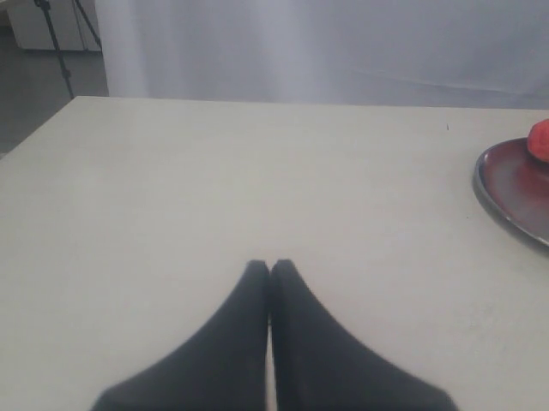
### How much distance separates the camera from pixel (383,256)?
Maybe 38.2 centimeters.

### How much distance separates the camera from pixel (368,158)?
Maybe 53.0 centimeters.

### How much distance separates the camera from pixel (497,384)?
Maybe 27.9 centimeters.

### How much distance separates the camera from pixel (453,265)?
Maybe 37.2 centimeters.

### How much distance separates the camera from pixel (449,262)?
Maybe 37.5 centimeters.

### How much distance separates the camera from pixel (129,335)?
Maybe 31.6 centimeters.

